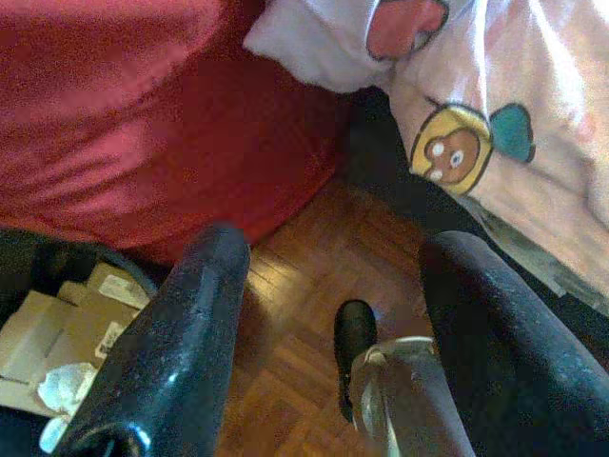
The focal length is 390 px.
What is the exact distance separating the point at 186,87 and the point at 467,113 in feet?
0.666

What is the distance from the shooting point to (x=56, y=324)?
1.637ft

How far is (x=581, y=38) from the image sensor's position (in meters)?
0.247

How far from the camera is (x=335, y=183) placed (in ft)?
2.219

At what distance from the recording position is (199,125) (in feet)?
1.039

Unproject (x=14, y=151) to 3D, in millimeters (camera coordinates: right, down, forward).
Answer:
(-167, -44, 218)

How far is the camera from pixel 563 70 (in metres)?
0.253

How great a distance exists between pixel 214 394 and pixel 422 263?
6.4 cm

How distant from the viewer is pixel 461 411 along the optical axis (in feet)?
0.258

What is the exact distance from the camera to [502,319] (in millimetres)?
65

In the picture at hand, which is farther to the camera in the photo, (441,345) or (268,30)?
(268,30)

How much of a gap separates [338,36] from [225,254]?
0.730 feet

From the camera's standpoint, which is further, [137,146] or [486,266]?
[137,146]

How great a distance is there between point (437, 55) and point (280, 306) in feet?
1.574

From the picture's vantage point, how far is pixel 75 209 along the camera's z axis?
11.57 inches

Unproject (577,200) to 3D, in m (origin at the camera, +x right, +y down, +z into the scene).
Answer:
(0.212, -0.022, 0.293)

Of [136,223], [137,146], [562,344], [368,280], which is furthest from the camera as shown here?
[368,280]

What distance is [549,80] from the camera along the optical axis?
0.257 meters

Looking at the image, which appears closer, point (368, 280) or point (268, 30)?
point (268, 30)

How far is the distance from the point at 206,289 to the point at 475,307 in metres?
0.051

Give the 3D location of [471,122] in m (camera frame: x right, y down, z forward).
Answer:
(0.122, -0.078, 0.278)

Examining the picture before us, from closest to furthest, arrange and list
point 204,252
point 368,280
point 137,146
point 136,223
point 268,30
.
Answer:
1. point 204,252
2. point 268,30
3. point 137,146
4. point 136,223
5. point 368,280

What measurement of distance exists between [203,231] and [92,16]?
0.136 meters
